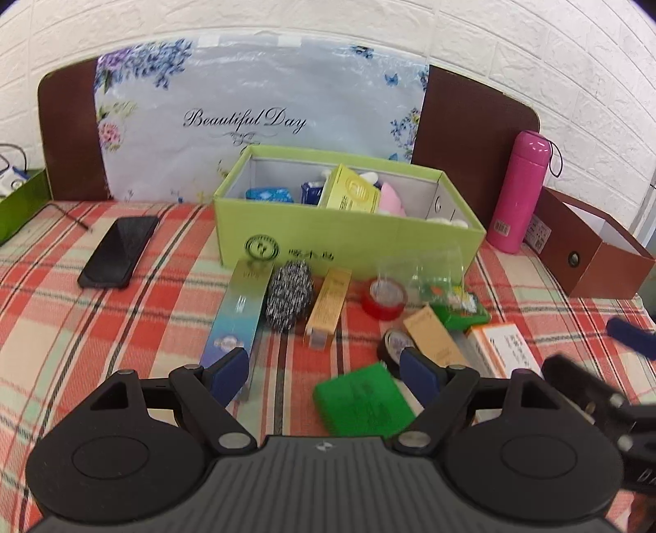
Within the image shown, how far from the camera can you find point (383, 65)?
31.7 centimetres

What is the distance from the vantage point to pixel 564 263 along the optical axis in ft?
1.218

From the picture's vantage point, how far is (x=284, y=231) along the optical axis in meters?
0.289

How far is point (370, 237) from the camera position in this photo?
290 millimetres

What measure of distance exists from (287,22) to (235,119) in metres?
0.154

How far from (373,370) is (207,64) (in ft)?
1.333

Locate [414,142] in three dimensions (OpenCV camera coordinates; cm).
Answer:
(12.8, -19.0, 38.8)

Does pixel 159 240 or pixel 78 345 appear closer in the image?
pixel 78 345

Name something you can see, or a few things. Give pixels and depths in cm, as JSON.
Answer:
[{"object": "pink flask", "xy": [519, 191], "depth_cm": 37.5}, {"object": "yellow carton", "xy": [350, 195], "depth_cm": 34.4}, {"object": "steel scourer", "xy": [288, 299], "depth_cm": 26.2}, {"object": "lime green box", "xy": [348, 242], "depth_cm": 29.6}, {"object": "long blue-green box", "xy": [240, 311], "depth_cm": 25.5}, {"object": "black phone", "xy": [119, 250], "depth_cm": 31.0}]

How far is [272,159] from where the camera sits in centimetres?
39.2

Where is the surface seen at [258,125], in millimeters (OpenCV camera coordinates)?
(-87, -204, 368)

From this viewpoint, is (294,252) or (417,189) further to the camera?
(417,189)

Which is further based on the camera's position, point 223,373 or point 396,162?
point 396,162

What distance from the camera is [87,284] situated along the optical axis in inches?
10.43

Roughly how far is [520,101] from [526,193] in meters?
0.146

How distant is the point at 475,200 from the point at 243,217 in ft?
1.215

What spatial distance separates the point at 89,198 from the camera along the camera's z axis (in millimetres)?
414

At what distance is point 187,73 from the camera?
30.8 centimetres
